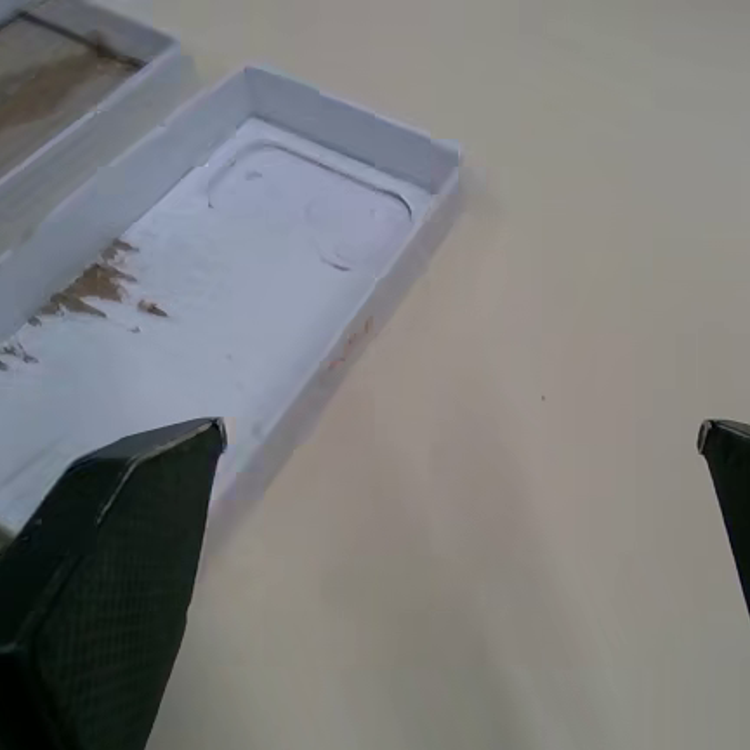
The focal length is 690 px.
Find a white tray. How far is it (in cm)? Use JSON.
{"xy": [297, 207], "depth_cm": 25.2}
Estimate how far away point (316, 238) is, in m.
0.244
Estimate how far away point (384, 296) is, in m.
0.226
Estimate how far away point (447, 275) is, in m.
0.242
